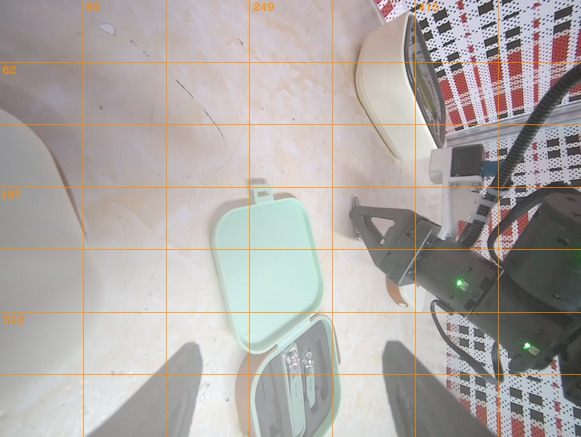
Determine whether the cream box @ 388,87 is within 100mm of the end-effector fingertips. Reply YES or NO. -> NO.
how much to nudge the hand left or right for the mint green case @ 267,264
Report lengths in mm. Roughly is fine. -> 19mm to the left.
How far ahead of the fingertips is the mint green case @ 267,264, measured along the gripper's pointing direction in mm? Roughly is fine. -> 108mm.
